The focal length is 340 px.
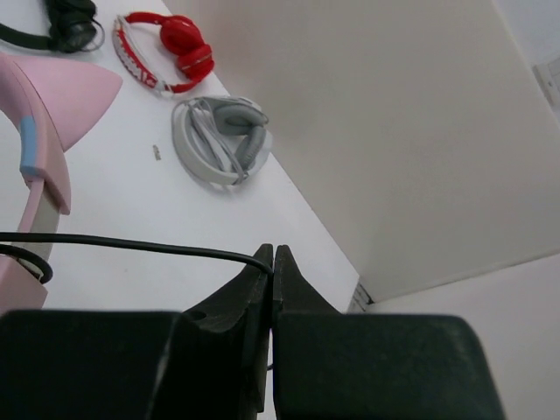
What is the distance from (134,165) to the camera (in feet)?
1.904

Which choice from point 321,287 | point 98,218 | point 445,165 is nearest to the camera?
point 98,218

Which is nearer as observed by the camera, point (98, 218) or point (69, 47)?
point (98, 218)

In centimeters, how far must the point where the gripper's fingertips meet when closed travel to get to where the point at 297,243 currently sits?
67.5

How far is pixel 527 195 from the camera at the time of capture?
27.41 inches

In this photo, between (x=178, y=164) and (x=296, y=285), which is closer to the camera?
(x=296, y=285)

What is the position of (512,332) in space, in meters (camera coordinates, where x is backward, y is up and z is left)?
(-0.640, -0.236, -0.423)

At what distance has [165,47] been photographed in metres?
0.751

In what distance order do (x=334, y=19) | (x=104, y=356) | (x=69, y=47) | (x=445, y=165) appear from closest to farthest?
(x=104, y=356) → (x=69, y=47) → (x=334, y=19) → (x=445, y=165)

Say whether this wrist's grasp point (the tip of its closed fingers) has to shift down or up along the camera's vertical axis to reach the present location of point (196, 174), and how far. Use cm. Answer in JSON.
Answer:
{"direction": "up", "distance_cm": 8.2}

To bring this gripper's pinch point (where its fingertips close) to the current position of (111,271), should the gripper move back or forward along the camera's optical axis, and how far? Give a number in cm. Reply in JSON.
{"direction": "forward", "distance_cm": 33.5}

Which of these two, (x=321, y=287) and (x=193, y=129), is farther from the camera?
(x=321, y=287)

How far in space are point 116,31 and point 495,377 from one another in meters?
0.924

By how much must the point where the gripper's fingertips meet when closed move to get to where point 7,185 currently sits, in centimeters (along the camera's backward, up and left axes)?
(-28.5, 4.8, 35.2)

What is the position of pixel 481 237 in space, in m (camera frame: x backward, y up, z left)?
(-0.776, -0.068, -0.442)

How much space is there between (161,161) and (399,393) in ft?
2.138

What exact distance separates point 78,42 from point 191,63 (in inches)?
8.57

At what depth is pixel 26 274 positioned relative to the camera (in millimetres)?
114

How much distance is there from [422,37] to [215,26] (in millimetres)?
458

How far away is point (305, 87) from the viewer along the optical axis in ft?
2.545

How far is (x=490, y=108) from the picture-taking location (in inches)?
25.67

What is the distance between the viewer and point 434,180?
76.0 centimetres

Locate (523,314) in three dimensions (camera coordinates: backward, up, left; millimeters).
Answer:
(-659, -208, -458)

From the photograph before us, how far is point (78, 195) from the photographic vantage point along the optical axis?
0.493 metres

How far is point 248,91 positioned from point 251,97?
1.6 cm

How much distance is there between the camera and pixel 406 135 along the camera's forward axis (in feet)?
2.422

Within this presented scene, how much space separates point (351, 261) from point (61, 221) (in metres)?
0.703
